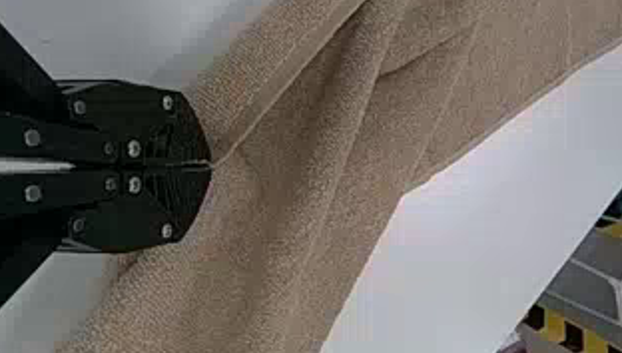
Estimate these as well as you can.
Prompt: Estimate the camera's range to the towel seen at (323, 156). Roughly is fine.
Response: The towel seen at (323, 156) has a depth from the camera of 23 cm.

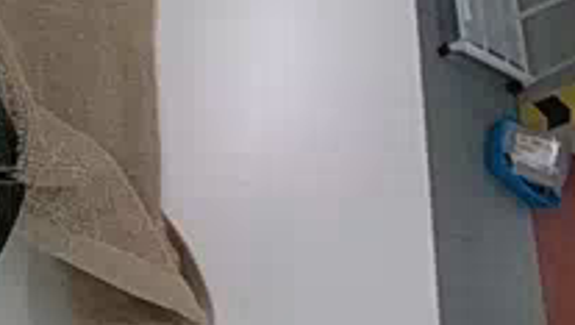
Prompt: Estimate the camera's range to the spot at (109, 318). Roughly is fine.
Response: The spot at (109, 318) has a depth from the camera of 29 cm.

